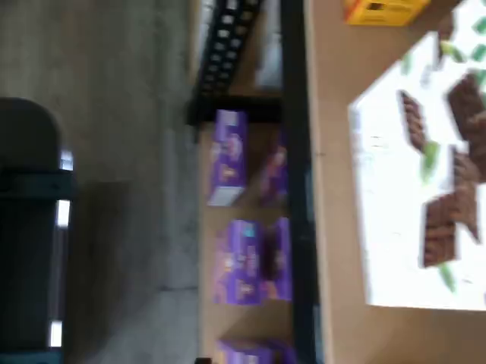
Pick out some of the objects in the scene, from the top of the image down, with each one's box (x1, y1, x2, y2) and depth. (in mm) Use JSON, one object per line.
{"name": "black perforated metal rail", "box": [188, 0, 263, 128], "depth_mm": 663}
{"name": "purple box", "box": [208, 110, 248, 206], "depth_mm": 781}
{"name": "purple box", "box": [260, 132, 288, 206], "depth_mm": 879}
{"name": "purple box", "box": [263, 218, 292, 300], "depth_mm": 791}
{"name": "purple box", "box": [214, 220, 263, 306], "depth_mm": 741}

